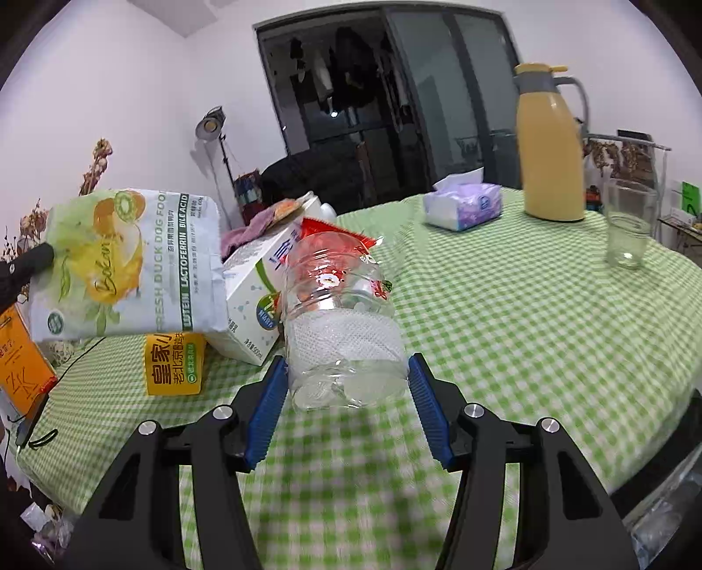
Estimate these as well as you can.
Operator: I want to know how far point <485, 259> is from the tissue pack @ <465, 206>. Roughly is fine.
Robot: 13 centimeters
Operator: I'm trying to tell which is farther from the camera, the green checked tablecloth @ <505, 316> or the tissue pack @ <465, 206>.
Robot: the tissue pack
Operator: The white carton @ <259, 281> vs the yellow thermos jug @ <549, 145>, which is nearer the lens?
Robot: the white carton
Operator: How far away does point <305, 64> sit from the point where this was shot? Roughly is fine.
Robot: 232 centimeters
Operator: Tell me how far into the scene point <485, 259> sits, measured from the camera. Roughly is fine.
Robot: 32 centimeters
